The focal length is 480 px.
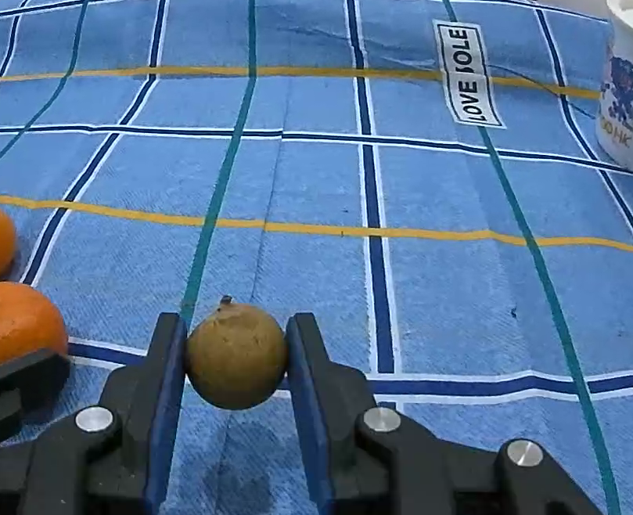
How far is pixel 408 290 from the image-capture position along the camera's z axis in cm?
19.1

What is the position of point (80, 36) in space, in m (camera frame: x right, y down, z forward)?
(-0.195, -0.186, 0.338)

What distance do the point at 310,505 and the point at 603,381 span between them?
0.117m

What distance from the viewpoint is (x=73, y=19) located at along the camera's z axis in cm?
34.0

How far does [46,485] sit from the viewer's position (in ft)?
0.193

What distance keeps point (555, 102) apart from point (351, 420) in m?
0.314

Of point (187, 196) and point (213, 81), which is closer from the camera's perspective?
point (187, 196)

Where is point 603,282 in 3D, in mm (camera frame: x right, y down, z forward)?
(134, 15, 195)

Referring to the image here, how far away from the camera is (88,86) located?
1.045 feet

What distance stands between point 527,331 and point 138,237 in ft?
0.567

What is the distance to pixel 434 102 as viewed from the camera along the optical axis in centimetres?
30.7

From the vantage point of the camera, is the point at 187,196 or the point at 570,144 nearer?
the point at 187,196

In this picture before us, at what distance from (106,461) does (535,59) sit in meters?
0.360

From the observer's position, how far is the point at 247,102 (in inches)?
11.78

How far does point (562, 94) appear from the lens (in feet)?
1.020

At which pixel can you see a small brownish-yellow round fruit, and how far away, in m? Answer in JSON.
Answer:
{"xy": [236, 354], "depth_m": 0.109}

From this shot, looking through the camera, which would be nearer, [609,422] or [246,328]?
[246,328]

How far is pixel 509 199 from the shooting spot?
0.775 ft
